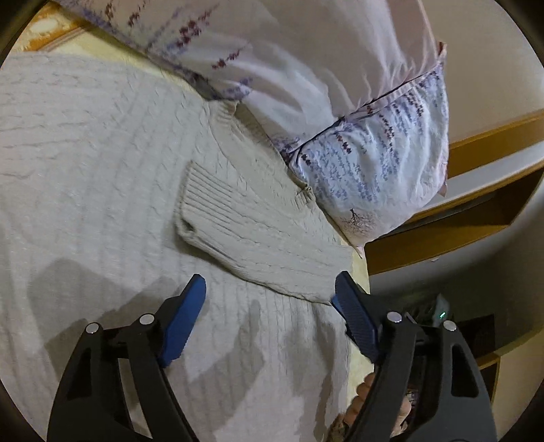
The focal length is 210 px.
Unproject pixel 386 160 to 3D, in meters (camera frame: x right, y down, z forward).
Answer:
(0.201, -0.105, 0.317)

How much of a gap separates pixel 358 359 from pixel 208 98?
1.813 ft

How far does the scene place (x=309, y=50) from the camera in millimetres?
171

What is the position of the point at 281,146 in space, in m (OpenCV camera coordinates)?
(0.015, -0.104, 0.285)

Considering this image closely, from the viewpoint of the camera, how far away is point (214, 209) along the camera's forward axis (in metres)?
0.174

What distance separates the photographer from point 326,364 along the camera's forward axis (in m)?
0.249

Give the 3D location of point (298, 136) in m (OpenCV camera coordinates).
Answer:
(0.037, -0.117, 0.274)

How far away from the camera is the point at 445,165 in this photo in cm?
38.6

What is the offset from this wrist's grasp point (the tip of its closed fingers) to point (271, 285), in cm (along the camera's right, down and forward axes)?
(0.1, 3.1, 7.6)

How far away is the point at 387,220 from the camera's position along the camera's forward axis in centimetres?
43.6

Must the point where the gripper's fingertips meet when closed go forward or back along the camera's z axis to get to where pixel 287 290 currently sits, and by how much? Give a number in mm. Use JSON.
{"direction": "forward", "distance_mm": 95}

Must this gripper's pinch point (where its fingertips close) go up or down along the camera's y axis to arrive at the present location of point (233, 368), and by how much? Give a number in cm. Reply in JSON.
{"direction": "down", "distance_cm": 8.2}

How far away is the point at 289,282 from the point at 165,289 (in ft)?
0.495

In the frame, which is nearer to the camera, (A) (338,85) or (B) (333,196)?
(A) (338,85)

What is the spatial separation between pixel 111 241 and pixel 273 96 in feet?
0.708

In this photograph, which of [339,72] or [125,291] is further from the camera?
[339,72]

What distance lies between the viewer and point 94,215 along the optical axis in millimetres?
85

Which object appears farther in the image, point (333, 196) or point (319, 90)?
point (333, 196)

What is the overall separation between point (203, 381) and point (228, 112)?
256mm

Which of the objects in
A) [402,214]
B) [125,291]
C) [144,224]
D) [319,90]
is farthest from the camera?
[402,214]

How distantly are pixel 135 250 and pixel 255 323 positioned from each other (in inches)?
4.67

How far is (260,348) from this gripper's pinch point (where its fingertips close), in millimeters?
89

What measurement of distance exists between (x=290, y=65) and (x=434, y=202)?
784 mm

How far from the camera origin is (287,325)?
208 millimetres

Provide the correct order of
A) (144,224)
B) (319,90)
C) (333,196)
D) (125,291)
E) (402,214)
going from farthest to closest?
1. (402,214)
2. (333,196)
3. (319,90)
4. (144,224)
5. (125,291)

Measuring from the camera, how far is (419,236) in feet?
4.696

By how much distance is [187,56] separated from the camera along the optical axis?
0.508 ft
